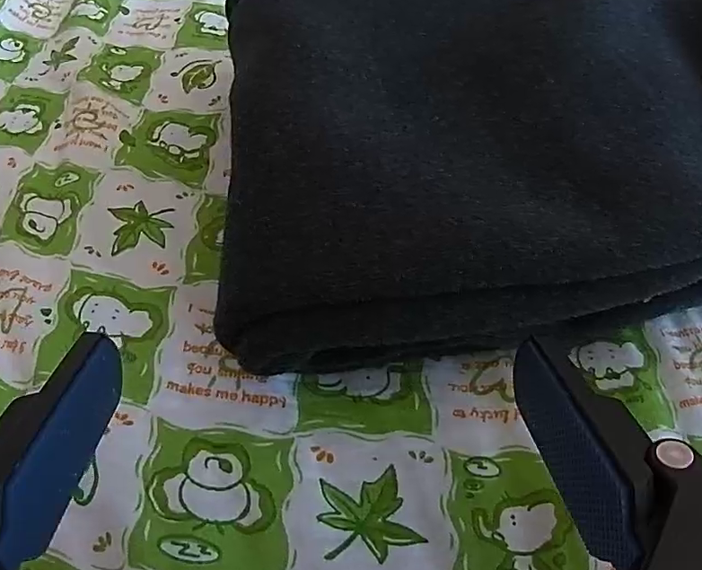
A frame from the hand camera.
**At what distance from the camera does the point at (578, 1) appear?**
approx. 17.7 cm

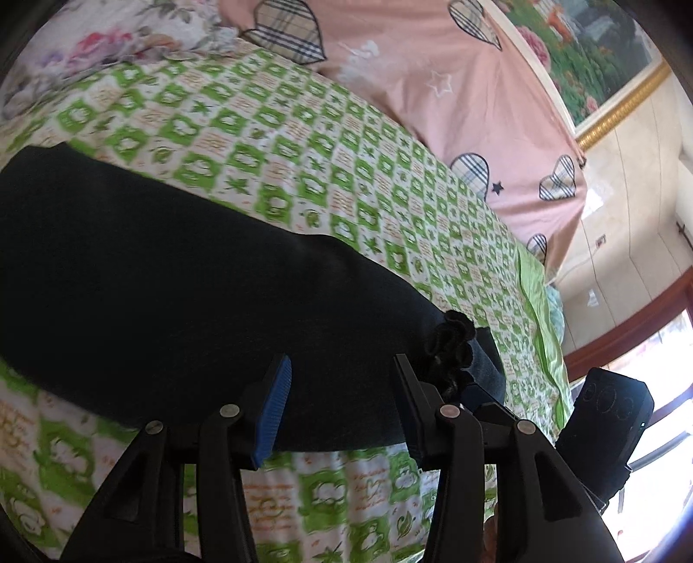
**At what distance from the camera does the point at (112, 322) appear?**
approx. 9.5 cm

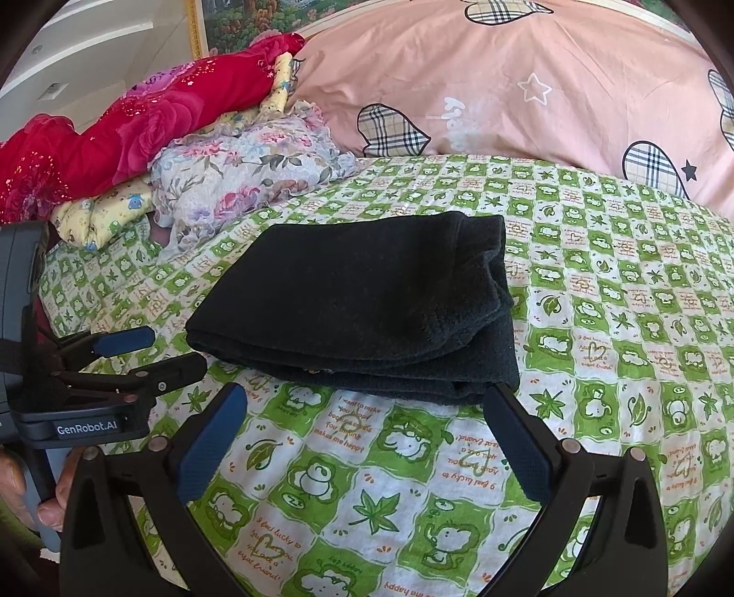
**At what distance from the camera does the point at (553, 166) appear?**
approx. 35.5 cm

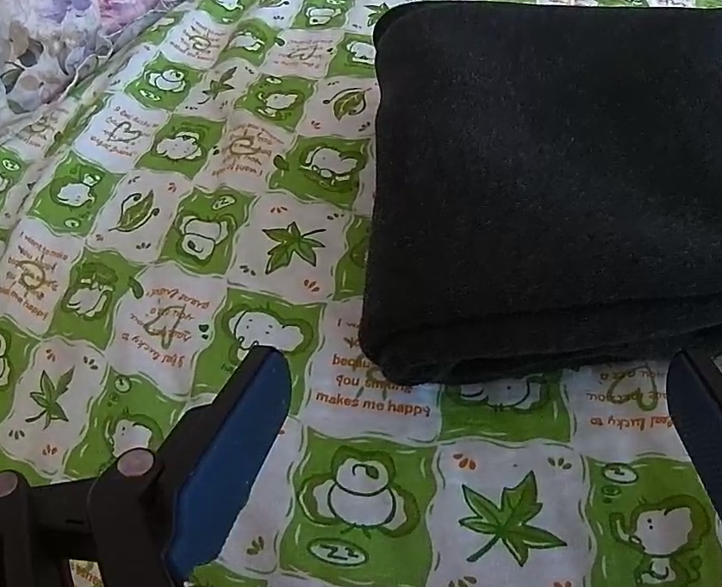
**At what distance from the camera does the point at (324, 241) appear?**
approx. 20.5 cm

